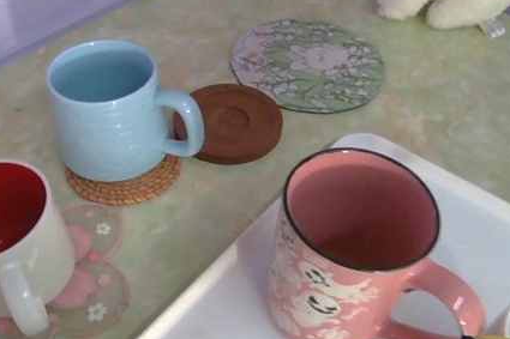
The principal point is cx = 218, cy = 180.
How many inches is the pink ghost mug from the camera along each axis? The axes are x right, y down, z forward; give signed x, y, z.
3.7, 1.2, 12.6
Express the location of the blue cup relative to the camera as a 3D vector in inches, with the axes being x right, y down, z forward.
-3.2, -2.3, 14.1
